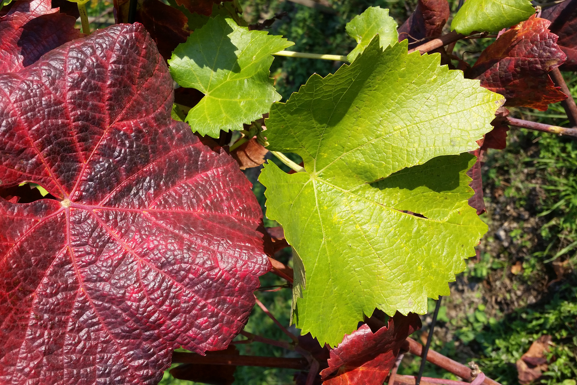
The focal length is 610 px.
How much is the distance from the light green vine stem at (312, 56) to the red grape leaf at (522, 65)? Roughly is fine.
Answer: 0.09 m
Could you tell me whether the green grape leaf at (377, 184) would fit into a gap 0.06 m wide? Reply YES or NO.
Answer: NO
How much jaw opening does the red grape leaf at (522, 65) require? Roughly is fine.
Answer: 0.04 m
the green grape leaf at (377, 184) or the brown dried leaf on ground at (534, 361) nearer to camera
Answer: the green grape leaf
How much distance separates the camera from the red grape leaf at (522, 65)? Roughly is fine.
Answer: 0.26 m
